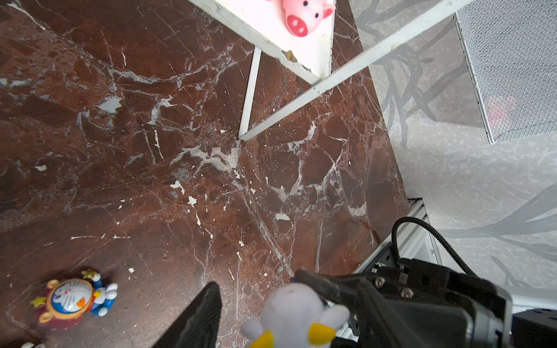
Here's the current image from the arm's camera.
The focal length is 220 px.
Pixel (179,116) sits 271 millimeters from the camera.
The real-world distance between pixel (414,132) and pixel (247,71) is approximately 497 millimeters.
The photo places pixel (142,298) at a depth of 226 millimeters.
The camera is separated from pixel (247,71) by 338 millimeters.
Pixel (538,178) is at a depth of 432 millimeters.
